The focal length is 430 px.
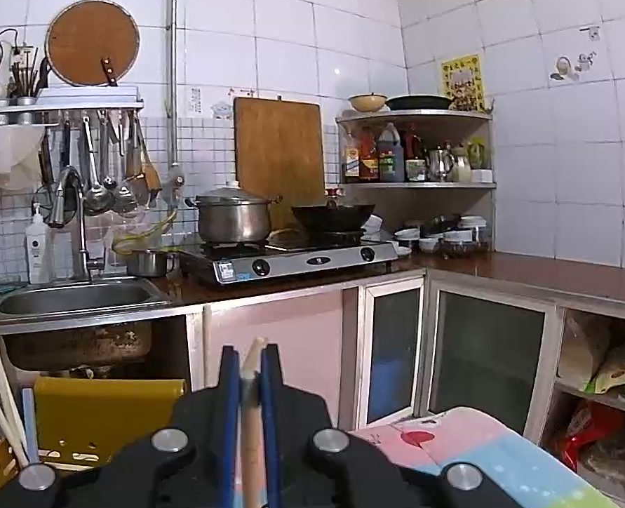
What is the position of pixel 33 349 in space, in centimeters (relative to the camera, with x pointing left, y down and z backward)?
(71.5, 25.6, -93.5)

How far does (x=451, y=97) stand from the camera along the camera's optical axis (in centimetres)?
204.1

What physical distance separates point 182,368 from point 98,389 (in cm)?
95.3

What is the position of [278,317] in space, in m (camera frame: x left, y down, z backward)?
(0.102, 0.192, -1.301)

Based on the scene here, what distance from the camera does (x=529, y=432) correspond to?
1227 millimetres

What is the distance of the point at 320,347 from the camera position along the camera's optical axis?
141.8cm

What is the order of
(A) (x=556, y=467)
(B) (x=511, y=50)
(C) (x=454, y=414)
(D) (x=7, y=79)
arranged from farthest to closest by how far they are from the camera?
(B) (x=511, y=50) > (D) (x=7, y=79) > (C) (x=454, y=414) > (A) (x=556, y=467)

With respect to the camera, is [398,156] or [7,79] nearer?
[7,79]

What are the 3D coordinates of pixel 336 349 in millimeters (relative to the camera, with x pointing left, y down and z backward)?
(-86, 327, -1460)

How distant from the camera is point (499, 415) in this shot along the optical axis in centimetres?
134.1

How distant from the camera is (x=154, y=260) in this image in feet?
4.74

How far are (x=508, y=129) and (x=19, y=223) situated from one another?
2.08m

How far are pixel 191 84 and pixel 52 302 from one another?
1016mm

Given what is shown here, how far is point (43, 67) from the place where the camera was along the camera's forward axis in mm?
1234

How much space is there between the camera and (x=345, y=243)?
156.2 cm

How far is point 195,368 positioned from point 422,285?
885 millimetres

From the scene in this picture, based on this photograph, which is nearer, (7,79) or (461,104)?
(7,79)

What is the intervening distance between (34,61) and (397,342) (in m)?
1.69

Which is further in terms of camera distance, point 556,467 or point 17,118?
point 17,118

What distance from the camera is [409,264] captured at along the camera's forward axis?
5.460 ft

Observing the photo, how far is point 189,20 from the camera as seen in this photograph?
1551 millimetres

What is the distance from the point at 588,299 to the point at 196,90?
1.58 metres

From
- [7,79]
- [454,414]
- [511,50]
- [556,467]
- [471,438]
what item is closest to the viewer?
[556,467]
